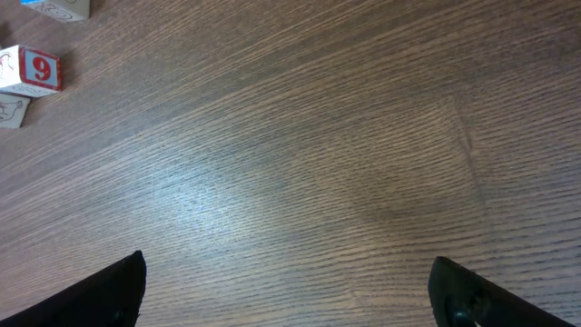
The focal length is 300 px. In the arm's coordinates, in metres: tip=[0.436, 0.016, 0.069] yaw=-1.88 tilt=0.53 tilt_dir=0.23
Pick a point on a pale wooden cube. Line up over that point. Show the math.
Pale wooden cube: pixel (31, 77)
Spot straight below the gripper: (328, 226)
Offset right in the image ≈ -0.227 m
Offset up in the image ≈ 0.102 m
Image right, in the arm's axes = (cos(yaw), sin(yaw)) = (cos(-1.88), sin(-1.88)) = (-0.304, -0.953)
Image up, in the arm's axes = (-sin(yaw), cos(yaw)) = (0.953, -0.304)
Move = offset right * image right + offset up * image up = -0.227 * (-0.304, -0.953) + 0.102 * (0.953, -0.304) = (0.166, 0.185) m
Goal = tip + move = (0.436, 0.016) + (0.166, 0.185) = (0.602, 0.201) m
Distance to move = sqrt(0.166^2 + 0.185^2) = 0.249 m
Lined up before the move (within 0.02 m)? 0.249 >= 0.02, so no
